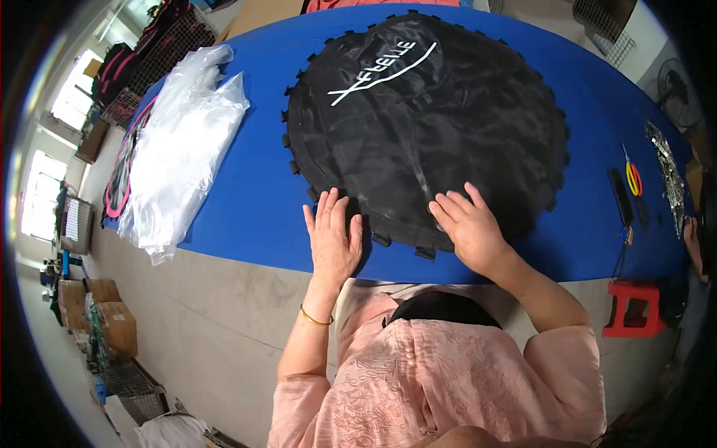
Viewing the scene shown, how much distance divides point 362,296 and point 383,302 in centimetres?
5.5

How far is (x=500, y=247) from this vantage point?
30.8 cm

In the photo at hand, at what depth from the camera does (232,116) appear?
1.678ft

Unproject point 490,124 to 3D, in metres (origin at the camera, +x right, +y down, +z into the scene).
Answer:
(0.268, -0.212, 0.416)

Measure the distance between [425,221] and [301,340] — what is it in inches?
12.27

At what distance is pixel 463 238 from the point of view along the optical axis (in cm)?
33.4

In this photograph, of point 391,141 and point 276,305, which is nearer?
point 391,141

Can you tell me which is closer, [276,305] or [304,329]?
[304,329]

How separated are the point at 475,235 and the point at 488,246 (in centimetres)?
2.7

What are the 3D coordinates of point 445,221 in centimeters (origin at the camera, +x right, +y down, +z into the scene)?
(13.3, -0.1, 37.6)

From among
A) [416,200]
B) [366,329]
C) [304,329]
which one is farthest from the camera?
[366,329]

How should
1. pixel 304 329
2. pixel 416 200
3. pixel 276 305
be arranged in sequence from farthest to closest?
pixel 276 305, pixel 416 200, pixel 304 329

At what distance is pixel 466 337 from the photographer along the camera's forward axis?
0.874ft

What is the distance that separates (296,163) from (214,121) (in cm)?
32.8

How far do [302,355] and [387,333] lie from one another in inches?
6.30

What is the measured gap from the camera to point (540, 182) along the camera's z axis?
14.96 inches

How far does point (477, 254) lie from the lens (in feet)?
1.06

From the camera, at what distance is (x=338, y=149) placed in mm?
469

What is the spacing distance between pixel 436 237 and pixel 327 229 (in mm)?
195

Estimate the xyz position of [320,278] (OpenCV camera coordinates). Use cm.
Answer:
(-8.0, 9.6, 38.1)

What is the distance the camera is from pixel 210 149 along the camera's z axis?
19.80 inches

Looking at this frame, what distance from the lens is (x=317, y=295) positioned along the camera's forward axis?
0.38 metres
